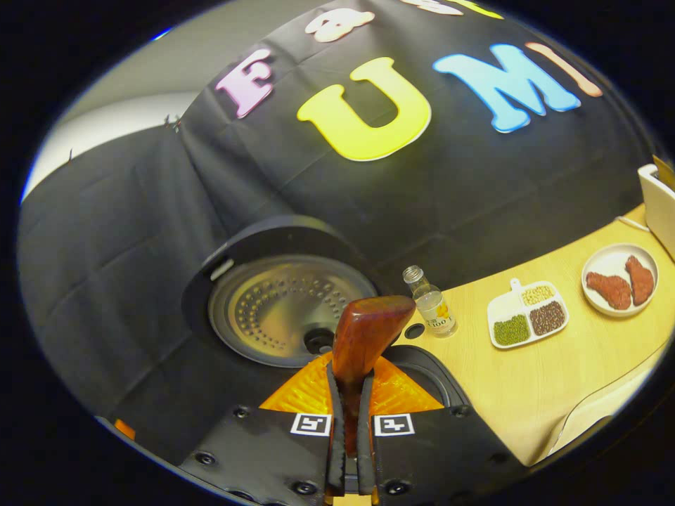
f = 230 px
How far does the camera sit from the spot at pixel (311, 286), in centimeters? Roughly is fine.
22 centimetres
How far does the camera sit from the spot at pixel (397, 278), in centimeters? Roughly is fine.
66 centimetres
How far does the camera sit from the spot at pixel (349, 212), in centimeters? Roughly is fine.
63 centimetres
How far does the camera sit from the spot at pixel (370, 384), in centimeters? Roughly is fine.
9 centimetres
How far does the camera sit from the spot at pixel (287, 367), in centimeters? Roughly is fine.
28 centimetres
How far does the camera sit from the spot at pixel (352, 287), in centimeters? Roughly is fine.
22 centimetres
